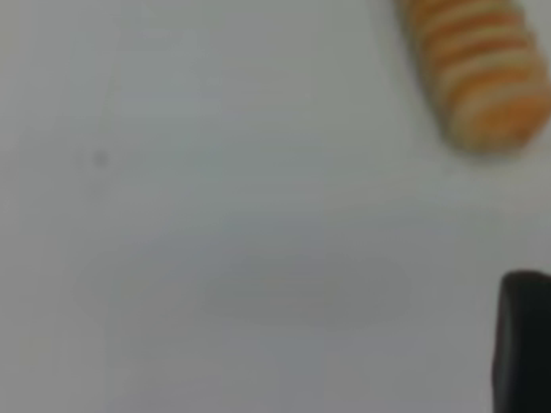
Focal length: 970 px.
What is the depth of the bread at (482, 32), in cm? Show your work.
Physical size ≈ 6.4 cm
Edge pixels: (415, 63), (524, 14)
Size in pixels = √((524 − 415)² + (63 − 14)²) = 120 px
Depth = focal length × physical size ÷ size in pixels = 970 × 6.4 ÷ 120 = 51.7 cm
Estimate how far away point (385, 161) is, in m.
0.521
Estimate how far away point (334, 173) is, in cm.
51.6
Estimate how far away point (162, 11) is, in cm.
57.3
